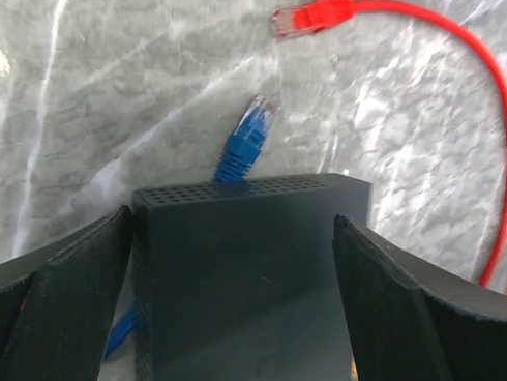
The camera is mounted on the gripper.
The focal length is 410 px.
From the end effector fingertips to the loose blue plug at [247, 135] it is 4.3 centimetres.
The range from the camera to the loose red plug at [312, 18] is 18.8 centimetres.
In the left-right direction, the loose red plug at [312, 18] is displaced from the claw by 3.5 centimetres right.
